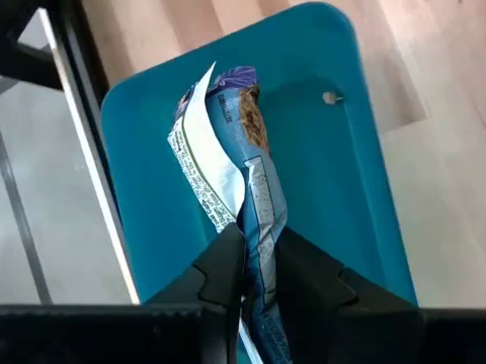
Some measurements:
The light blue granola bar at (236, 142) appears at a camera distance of 9.3cm.
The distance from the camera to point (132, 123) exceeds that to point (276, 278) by 8.6cm.
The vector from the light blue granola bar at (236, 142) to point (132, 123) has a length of 10.6cm.
